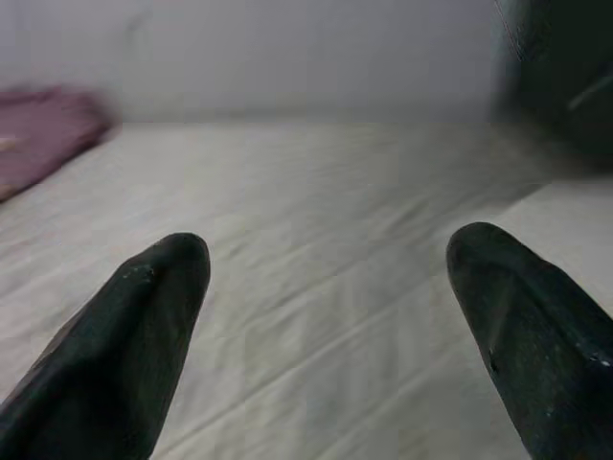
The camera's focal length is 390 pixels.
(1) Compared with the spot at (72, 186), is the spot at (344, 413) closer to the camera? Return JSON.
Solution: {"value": true}
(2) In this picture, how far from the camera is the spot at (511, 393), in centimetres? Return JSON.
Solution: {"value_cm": 7.5}
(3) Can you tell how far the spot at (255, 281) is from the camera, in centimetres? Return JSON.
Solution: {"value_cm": 54.8}
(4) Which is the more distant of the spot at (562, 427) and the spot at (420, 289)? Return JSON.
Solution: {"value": "spot at (420, 289)"}
